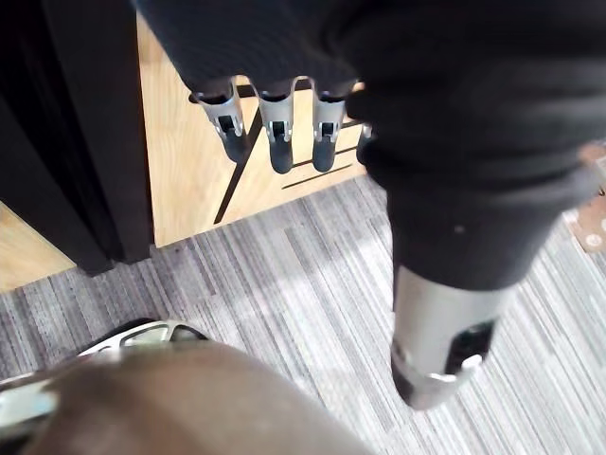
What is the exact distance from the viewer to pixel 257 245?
782 millimetres

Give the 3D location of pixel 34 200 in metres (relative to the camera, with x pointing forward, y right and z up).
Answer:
(0.268, -0.260, 0.034)

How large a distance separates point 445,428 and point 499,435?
196 mm

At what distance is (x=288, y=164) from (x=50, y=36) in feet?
0.46

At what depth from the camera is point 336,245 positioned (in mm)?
870

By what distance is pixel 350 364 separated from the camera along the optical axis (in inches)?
30.39

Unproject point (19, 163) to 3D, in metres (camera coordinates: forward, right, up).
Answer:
(0.217, -0.223, 0.056)

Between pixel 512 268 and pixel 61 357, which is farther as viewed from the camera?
pixel 61 357

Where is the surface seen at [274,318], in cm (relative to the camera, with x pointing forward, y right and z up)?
(73.9, -9.5, -21.1)

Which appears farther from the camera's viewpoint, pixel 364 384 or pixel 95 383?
pixel 364 384

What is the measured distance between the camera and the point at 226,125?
6.12 inches

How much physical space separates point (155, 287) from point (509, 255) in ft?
2.38

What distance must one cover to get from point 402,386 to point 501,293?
0.05 metres

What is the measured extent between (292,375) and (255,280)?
0.25 metres

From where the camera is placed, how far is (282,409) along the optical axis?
151mm

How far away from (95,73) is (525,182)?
0.744 feet

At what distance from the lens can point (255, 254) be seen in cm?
77.3

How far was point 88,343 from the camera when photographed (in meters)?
0.57

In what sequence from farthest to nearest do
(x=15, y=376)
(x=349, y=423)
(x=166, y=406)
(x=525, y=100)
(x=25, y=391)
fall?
(x=349, y=423), (x=15, y=376), (x=25, y=391), (x=166, y=406), (x=525, y=100)

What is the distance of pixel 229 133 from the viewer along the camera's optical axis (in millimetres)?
161

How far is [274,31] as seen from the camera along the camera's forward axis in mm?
74

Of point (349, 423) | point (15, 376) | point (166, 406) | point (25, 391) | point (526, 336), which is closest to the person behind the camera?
point (166, 406)

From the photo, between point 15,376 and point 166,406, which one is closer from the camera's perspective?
point 166,406
